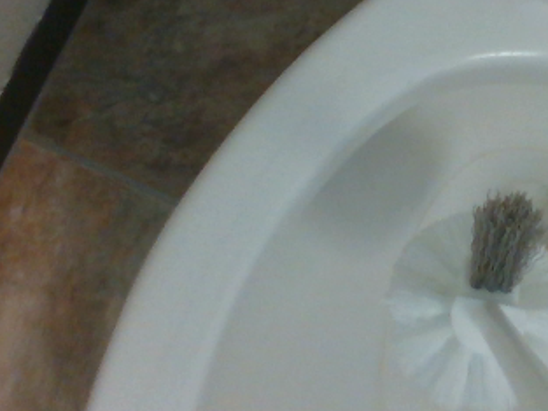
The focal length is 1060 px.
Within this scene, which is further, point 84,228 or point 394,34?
point 84,228

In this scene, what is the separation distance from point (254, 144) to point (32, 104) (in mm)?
759

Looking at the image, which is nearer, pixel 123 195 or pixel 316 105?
pixel 316 105

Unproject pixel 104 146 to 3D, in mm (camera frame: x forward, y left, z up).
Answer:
(1124, 174, 62)

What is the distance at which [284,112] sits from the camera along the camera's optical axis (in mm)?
403

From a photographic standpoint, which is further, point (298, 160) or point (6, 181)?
point (6, 181)

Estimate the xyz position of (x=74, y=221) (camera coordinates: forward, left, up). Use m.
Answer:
(1.121, 0.202, -0.015)

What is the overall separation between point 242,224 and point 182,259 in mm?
25

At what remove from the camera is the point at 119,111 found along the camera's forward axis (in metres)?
1.125

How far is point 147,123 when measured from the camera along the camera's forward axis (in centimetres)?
112.3

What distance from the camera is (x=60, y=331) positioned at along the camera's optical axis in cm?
111.6

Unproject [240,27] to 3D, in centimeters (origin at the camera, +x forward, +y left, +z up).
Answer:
(112.3, 3.5, 18.9)

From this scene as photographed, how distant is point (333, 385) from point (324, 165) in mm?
154

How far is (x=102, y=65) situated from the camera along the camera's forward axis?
1.128m

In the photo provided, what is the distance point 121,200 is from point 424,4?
0.753 m

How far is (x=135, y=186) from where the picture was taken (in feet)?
3.676

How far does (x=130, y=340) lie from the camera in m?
0.405

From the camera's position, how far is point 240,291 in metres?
0.410

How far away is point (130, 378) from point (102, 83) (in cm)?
76.0

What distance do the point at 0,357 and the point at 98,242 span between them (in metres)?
0.147

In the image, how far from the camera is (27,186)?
1125mm
